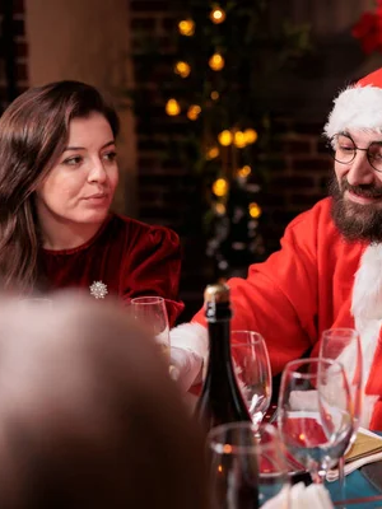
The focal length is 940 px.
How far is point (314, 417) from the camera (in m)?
1.207
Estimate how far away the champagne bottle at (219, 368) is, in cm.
135.6
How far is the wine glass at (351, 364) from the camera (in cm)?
134.4
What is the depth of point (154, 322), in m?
1.537
